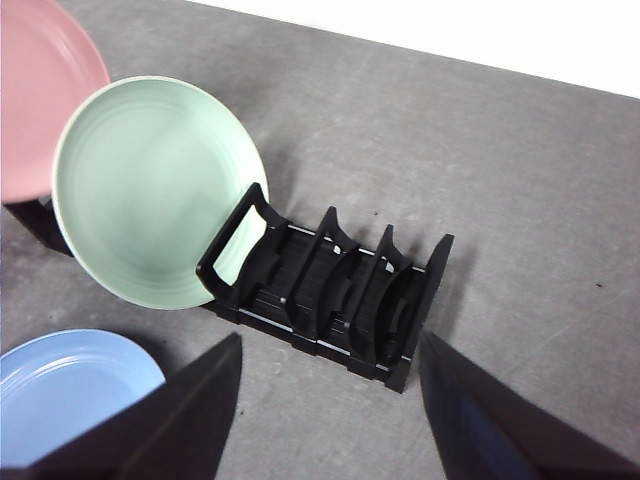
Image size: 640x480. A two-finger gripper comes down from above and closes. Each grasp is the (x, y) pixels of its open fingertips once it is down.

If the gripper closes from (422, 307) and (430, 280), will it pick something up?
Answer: No

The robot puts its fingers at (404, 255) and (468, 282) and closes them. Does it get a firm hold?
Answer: Yes

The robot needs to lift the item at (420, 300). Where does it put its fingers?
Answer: [[407, 285], [447, 299]]

